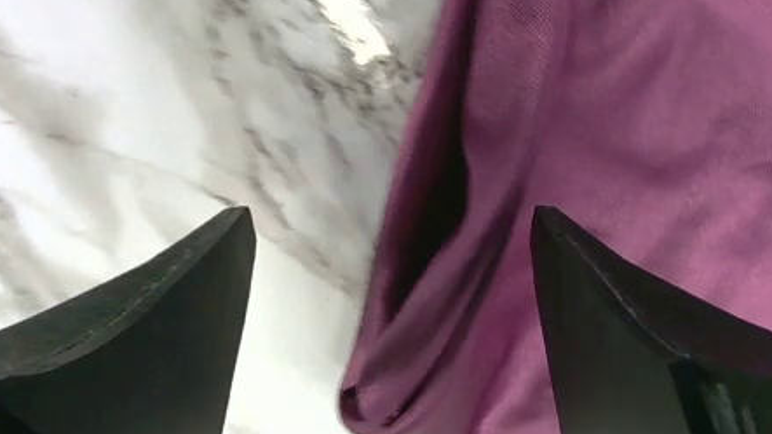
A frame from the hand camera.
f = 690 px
**how far is the cloth at column 710, row 60 off the gripper centerline, left or right? (Unit: centimeters) No need to be exact. Tell me briefly.**
For the cloth at column 710, row 60: 7 centimeters right.

**How far must the jaws travel forward to reach the level of the cloth at column 710, row 60? (Unit: centimeters) No need to be exact. Tell me briefly.**
3 centimeters ahead.

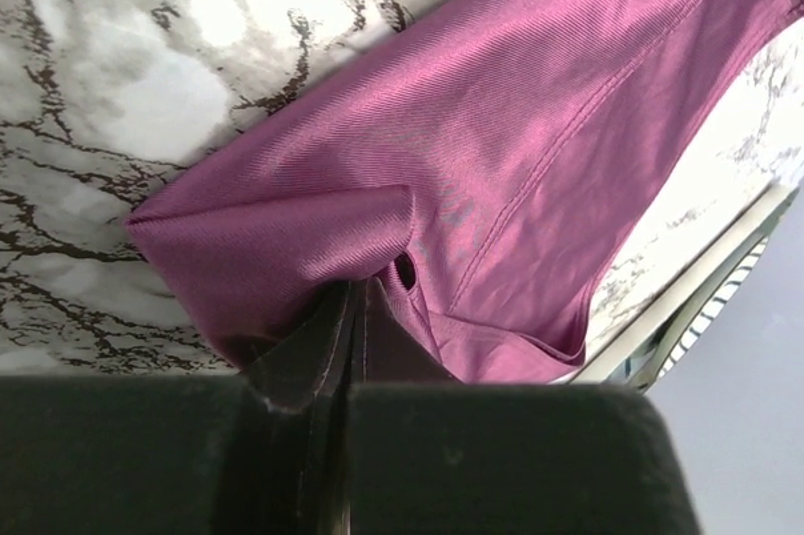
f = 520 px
**how far is the cloth at column 477, row 165 off the gripper centerline, left or right? (Unit: centimeters) No need to be exact. Tell me briefly.**
For the cloth at column 477, row 165: 4 centimeters right.

**How far must the jaws travel forward to reach the level of the cloth at column 477, row 165? (Unit: centimeters) No need to be exact. Tell me briefly.**
4 centimeters ahead.

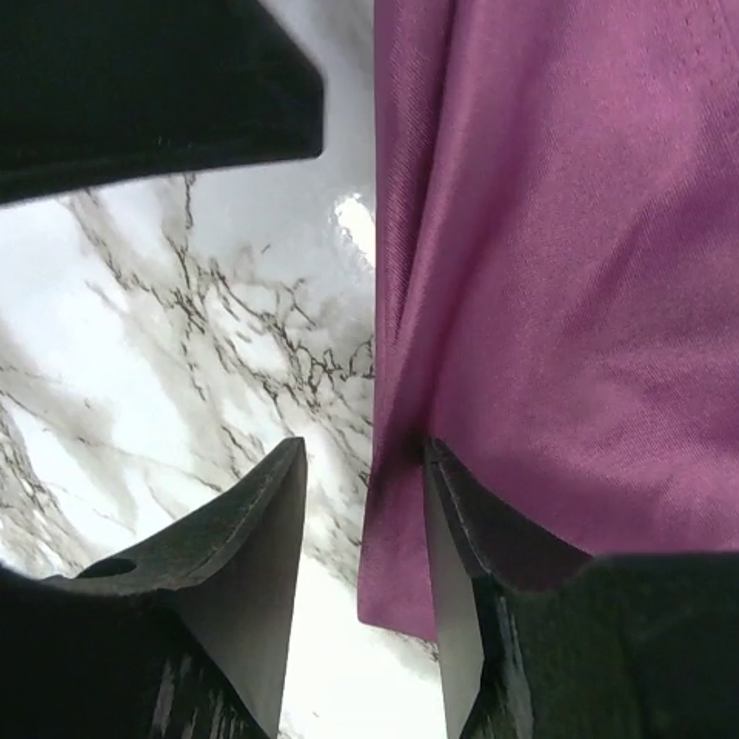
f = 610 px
**how far is the cloth at column 627, row 193 off the gripper centerline, left or right? (Unit: centimeters) No need to be exact. Tell me briefly.**
For the cloth at column 627, row 193: 6 centimeters right.

**How far must the jaws travel forward to reach the level of the cloth at column 627, row 193? (Unit: centimeters) No need to be exact. Tell me briefly.**
3 centimeters ahead.

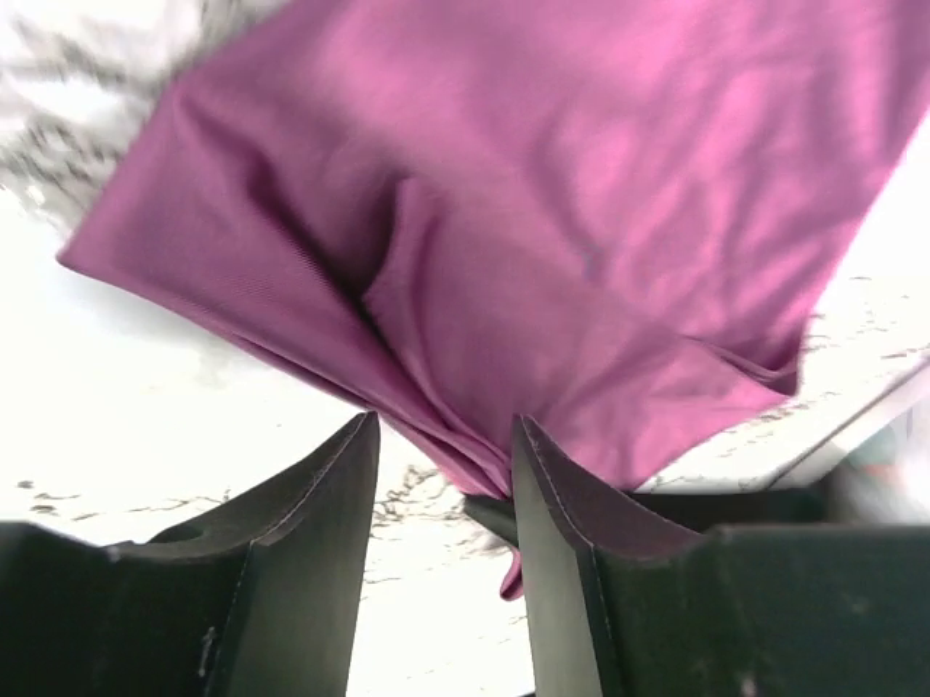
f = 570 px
**how far is the cloth at column 576, row 217 off the gripper centerline, left or right? (Unit: centimeters) No need to be exact. Tell me briefly.**
For the cloth at column 576, row 217: 4 centimeters right.

**How far must the jaws travel forward to reach the level of the cloth at column 576, row 217? (Unit: centimeters) No need to be exact. Tell me briefly.**
7 centimeters ahead.

